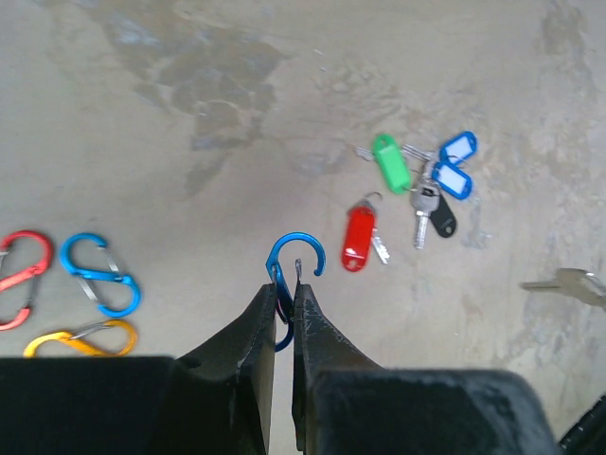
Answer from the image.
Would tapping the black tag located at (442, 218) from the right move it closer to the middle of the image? Yes
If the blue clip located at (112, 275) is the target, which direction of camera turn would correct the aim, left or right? Left
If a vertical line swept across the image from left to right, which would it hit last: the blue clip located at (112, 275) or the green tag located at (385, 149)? The green tag
